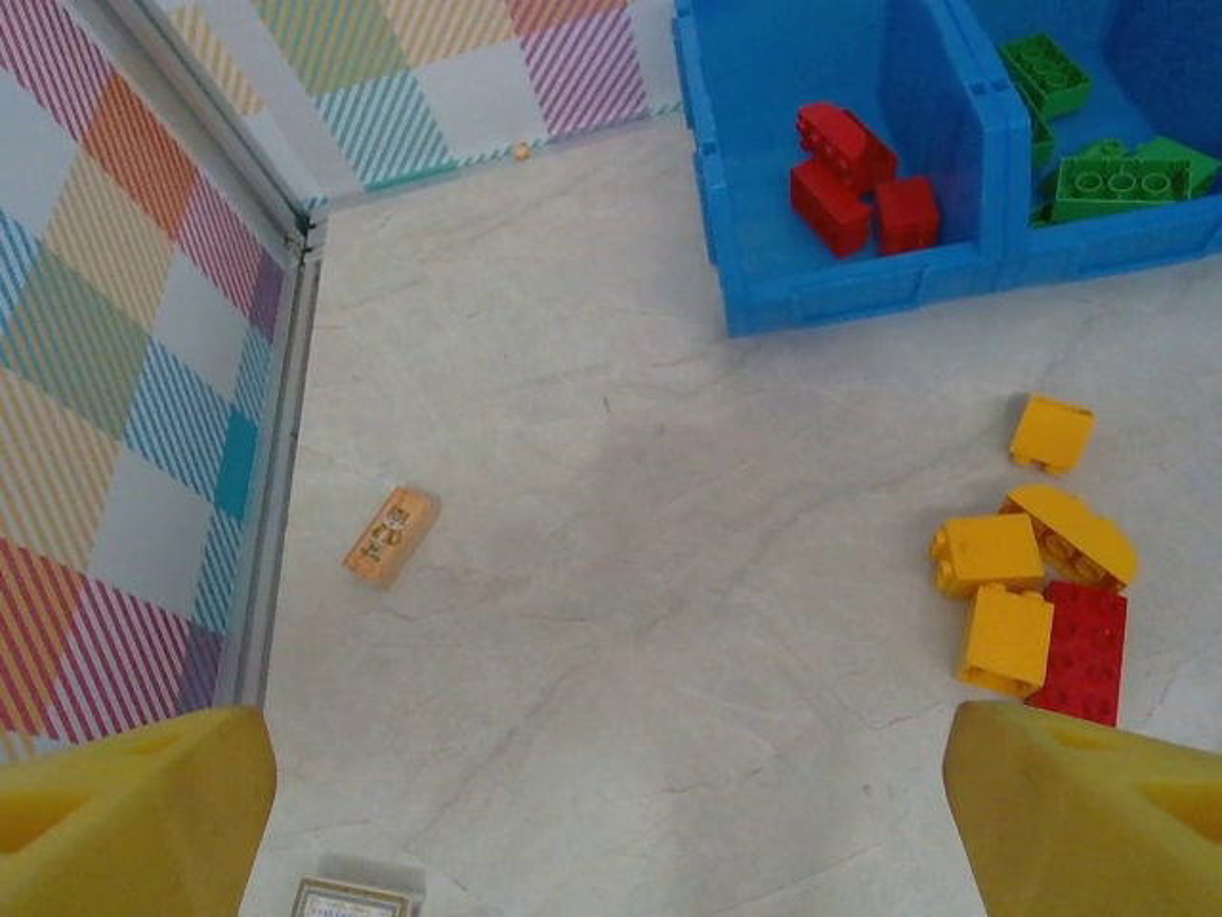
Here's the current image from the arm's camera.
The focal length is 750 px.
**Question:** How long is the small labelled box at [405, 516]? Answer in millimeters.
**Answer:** 59mm.

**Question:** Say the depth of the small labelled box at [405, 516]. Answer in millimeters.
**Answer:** 458mm.

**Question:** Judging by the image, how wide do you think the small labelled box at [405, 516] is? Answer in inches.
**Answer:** 1.2in.

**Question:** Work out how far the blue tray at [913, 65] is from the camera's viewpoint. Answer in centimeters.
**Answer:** 46.2cm.

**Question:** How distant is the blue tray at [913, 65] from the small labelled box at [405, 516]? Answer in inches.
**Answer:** 16.5in.

